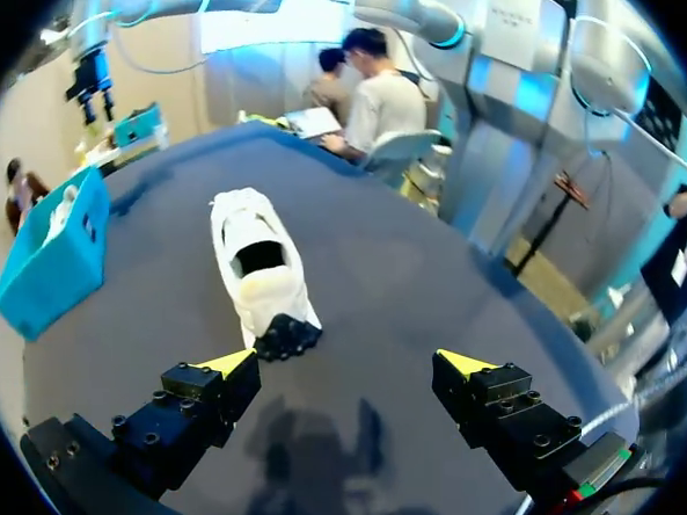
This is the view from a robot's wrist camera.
**Need depth of the spot at pixel x=350, y=59 from the camera. Report lengths in inches. Roughly is fine. Say it as you would aloud.**
thirty-five inches

**Need depth of the spot at pixel x=481, y=189 from the camera. Report lengths in inches. Roughly is fine. Say it as you would aloud.**
twenty-five inches

**Need depth of the spot at pixel x=503, y=280 from the camera. Report lengths in inches. Roughly is fine. Say it as you would aloud.**
fifteen inches

**Need depth of the spot at pixel x=321, y=292 from the camera. Report lengths in inches. Roughly is fine. Say it as you would aloud.**
thirteen inches

**Need depth of the spot at pixel x=163, y=132 from the camera. Report lengths in inches. Roughly is fine. Say it as you would aloud.**
forty-six inches

**Need depth of the spot at pixel x=435, y=182 from the camera. Report lengths in inches. Roughly is fine. Say it as you would aloud.**
seventy-six inches

